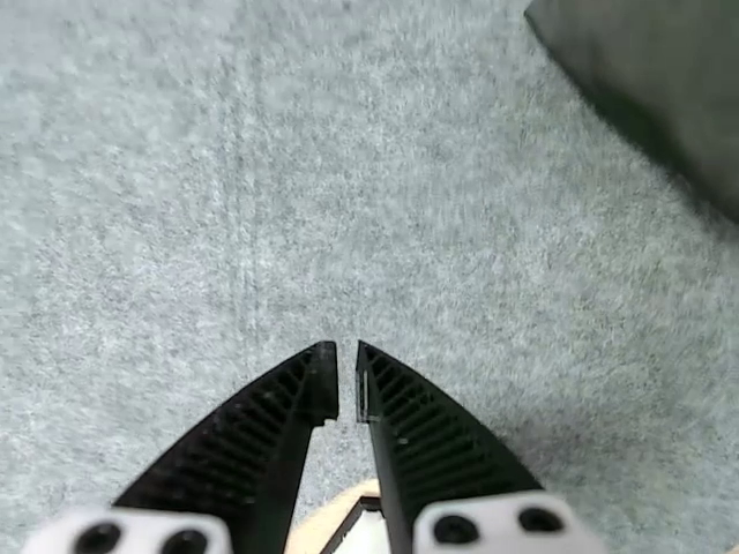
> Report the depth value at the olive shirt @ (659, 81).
about 23 cm
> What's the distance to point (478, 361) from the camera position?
about 26 cm
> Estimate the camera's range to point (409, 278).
about 25 cm
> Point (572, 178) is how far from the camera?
about 24 cm
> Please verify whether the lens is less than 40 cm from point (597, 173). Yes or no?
yes
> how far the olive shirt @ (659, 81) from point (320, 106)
about 15 cm
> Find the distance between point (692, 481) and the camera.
about 27 cm
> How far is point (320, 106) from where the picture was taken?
about 24 cm
